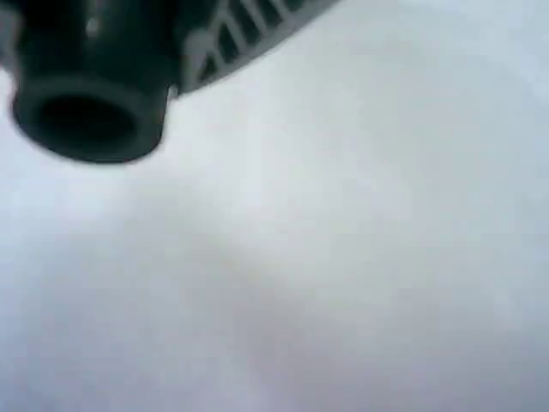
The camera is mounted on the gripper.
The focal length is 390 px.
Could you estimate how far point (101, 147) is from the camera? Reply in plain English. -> Point (101, 147) sits about 3.3 in away.
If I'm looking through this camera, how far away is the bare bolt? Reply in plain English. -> I don't see any bare bolt in this image.
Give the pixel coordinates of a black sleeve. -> (87, 112)
